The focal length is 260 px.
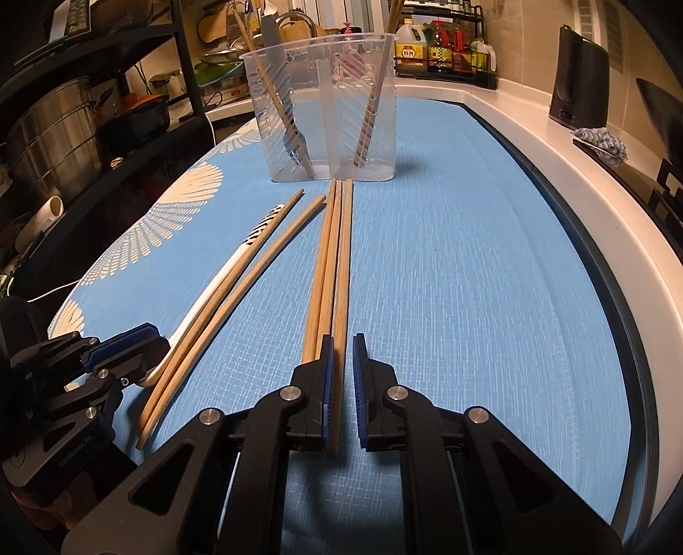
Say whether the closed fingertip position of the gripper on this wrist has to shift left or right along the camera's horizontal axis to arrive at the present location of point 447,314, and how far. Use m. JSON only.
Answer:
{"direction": "right", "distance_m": 0.060}

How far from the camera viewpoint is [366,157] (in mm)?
244

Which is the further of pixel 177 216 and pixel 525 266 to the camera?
pixel 177 216

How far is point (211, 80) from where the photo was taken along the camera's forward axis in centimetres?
82.9

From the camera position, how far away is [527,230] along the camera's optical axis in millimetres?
185

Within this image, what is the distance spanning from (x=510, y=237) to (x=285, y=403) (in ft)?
0.659

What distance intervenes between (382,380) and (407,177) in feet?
0.744

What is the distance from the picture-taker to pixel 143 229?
9.89 inches

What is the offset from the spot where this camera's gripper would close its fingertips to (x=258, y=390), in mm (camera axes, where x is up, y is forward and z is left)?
(-20, -7, 43)

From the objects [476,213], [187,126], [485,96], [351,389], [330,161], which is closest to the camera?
[351,389]

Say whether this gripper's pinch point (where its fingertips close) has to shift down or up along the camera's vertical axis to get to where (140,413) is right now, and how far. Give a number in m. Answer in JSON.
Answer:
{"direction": "down", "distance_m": 0.045}

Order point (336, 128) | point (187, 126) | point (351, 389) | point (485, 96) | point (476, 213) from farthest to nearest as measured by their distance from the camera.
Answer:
point (187, 126)
point (485, 96)
point (336, 128)
point (476, 213)
point (351, 389)

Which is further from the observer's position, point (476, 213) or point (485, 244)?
point (476, 213)

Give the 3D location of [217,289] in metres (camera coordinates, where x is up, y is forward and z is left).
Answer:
(-0.006, 0.167, 0.085)

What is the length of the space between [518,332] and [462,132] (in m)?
0.385

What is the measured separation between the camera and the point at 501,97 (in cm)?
50.5

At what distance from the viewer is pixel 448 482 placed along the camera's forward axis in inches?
1.70

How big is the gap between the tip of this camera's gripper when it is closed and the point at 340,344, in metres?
0.006

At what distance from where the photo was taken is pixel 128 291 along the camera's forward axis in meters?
0.185

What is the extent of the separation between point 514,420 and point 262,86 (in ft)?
1.066

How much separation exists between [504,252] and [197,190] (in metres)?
0.354

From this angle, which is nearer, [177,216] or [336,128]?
[336,128]

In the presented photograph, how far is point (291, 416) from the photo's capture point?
7.2 cm

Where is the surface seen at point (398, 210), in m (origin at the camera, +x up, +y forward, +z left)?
(0.059, 0.215, -0.048)

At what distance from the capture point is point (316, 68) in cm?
18.1

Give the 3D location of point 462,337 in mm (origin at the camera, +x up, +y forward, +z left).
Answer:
(-32, 130, -66)

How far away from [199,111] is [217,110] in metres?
0.059
